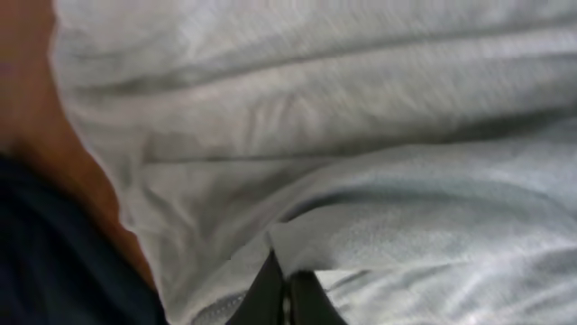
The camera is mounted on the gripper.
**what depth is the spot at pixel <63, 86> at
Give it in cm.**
16.1 cm

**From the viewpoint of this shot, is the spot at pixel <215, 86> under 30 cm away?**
Yes

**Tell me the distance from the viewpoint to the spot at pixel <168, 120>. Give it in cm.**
14.8 cm

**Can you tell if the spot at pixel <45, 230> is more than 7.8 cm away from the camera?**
Yes

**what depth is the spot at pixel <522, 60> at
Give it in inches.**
3.8 in

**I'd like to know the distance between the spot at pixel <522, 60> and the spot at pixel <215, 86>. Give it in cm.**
11.8 cm

